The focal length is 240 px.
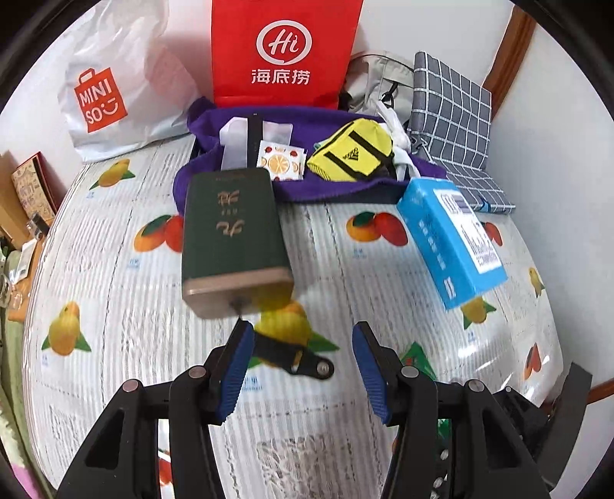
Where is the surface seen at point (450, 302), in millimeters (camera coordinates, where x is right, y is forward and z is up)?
(166, 227, -41)

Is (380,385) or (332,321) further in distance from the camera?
(332,321)

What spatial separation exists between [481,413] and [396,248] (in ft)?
0.774

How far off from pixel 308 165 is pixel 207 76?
0.264 meters

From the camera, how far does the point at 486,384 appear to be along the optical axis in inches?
7.65

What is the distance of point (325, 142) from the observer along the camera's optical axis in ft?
0.949

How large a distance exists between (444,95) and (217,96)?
40.9 cm

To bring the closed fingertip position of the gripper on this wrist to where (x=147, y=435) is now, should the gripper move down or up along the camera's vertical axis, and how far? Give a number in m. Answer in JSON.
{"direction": "down", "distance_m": 0.021}

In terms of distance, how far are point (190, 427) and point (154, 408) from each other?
2.5 centimetres

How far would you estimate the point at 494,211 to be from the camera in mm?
353

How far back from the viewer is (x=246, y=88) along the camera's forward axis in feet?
1.006

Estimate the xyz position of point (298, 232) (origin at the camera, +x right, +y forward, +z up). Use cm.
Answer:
(-0.5, 25.5, 3.7)

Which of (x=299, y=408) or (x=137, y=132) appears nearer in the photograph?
(x=299, y=408)

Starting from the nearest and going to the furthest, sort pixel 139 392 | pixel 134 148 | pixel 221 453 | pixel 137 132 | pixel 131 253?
pixel 139 392
pixel 221 453
pixel 131 253
pixel 137 132
pixel 134 148

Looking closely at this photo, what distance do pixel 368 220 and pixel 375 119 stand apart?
0.248 meters

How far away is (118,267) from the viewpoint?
0.653 ft

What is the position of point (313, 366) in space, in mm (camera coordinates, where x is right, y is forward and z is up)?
(9, 189, -85)

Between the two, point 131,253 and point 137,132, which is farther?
point 137,132

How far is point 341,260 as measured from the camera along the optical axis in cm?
24.6

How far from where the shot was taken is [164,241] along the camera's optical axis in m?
0.223

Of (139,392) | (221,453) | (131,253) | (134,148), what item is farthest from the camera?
(134,148)

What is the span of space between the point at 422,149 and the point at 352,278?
0.957ft

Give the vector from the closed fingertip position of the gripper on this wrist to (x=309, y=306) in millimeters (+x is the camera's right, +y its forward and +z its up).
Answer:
(6, 86, -2)

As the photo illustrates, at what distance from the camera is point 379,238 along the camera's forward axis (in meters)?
0.270

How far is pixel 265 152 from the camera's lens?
0.897 ft

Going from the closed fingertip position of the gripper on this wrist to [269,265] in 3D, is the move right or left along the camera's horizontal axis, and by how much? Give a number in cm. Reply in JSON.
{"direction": "left", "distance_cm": 2.2}

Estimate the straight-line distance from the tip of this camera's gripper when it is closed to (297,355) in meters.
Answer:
0.074
